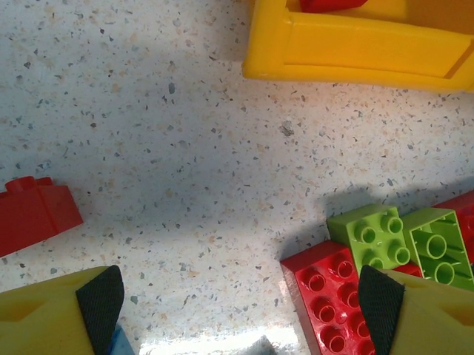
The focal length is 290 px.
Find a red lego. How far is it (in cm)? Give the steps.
Location: (38, 210)
Opposite edges: (17, 179), (42, 241)
Size in the image = sqrt((42 - 17)**2 + (241 - 179)**2) = 67 px
Real size ~ 2.4 cm
Depth = focal length * real size / size in the image = 290 * 2.4 / 67 = 10.4 cm
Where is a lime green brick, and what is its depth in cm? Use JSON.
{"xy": [433, 238], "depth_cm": 15.6}
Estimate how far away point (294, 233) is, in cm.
15.8
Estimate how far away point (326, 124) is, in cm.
16.3
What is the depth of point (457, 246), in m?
0.16
